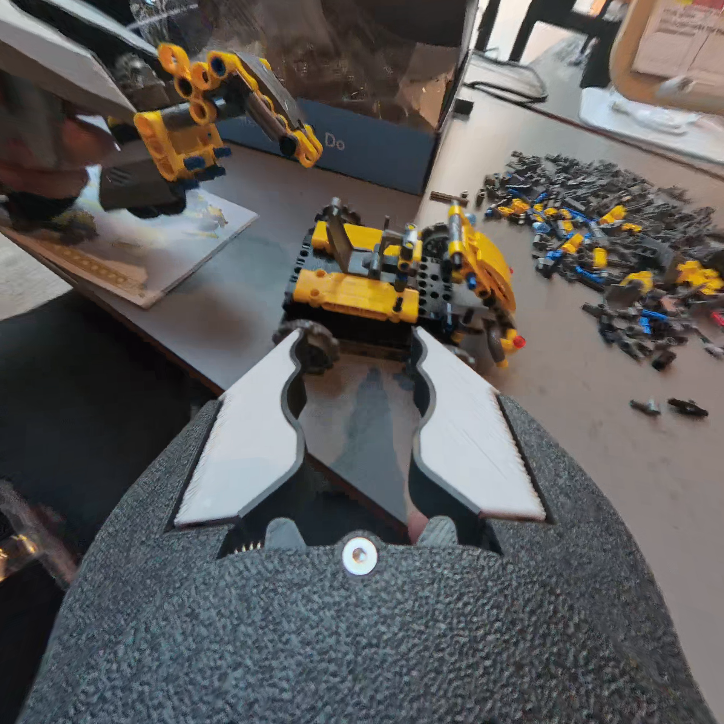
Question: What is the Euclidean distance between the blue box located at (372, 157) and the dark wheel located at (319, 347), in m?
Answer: roughly 0.225 meters

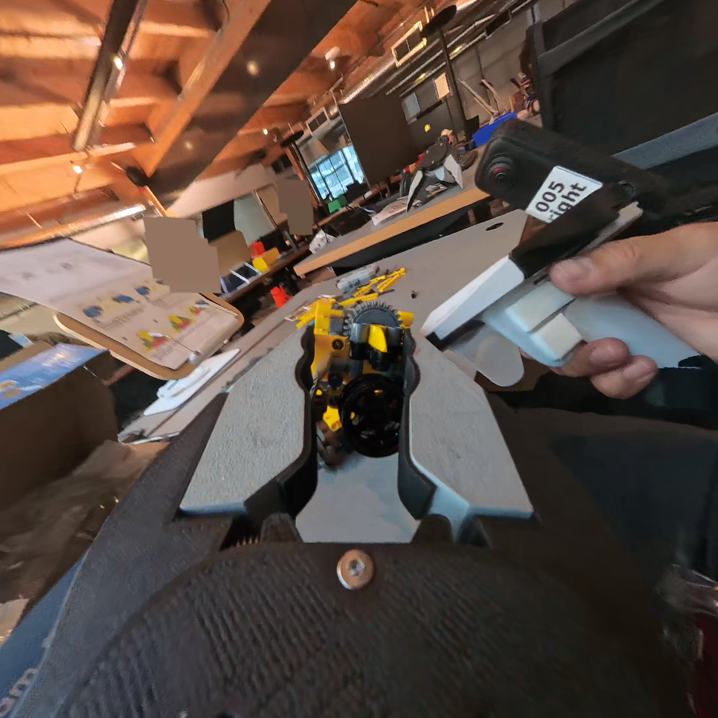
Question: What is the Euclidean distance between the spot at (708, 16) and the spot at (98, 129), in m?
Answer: roughly 5.715 meters

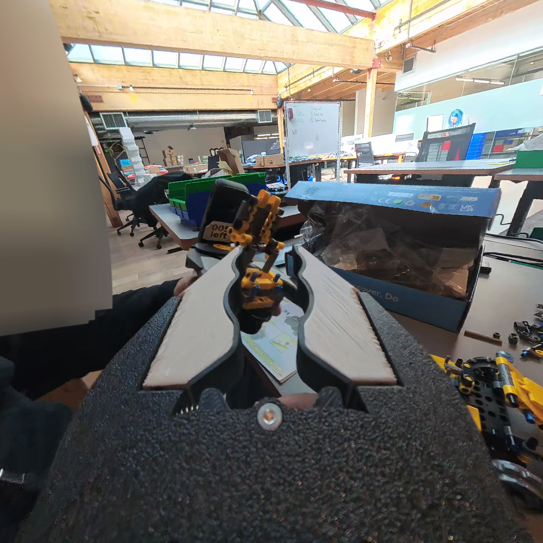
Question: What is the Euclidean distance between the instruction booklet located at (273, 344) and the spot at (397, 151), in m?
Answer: roughly 5.147 meters

